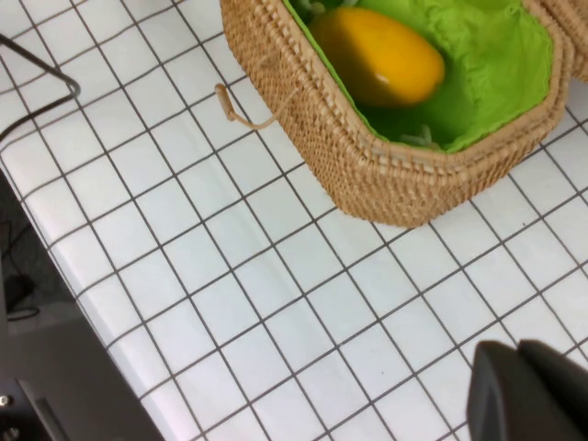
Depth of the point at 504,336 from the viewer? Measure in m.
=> I'd say 0.405m.
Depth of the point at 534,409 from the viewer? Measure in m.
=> I'd say 0.089m.
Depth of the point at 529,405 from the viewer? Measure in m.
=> I'd say 0.090m.
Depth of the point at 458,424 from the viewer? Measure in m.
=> I'd say 0.394m.
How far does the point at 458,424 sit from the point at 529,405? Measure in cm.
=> Somewhere around 33.4cm.
